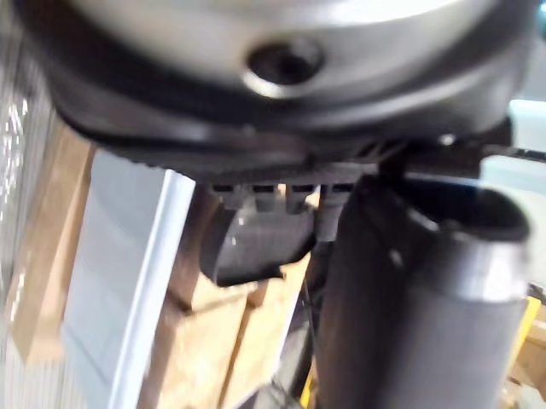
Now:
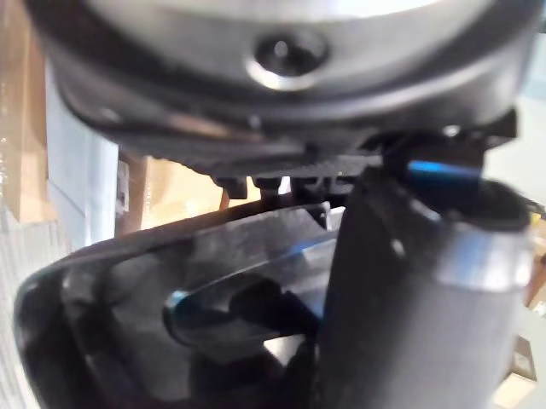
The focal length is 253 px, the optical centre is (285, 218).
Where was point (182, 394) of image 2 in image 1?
out of view
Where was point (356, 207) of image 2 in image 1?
on the gripper
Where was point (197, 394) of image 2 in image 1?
out of view
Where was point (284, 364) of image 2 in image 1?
out of view
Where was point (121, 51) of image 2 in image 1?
on the gripper
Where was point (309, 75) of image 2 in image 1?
moved
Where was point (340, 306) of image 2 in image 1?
on the gripper
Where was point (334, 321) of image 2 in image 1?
on the gripper
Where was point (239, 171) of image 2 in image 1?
on the gripper
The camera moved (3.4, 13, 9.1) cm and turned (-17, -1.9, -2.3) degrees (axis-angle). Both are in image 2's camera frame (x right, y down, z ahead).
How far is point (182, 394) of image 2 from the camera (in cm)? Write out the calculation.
Same point in image 1: out of view, so can't triangulate
Estimated depth ≈ 10.5 cm
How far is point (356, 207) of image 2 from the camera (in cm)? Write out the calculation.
Same point in image 1: it moves with the camera, so can't triangulate
Estimated depth ≈ 5.8 cm
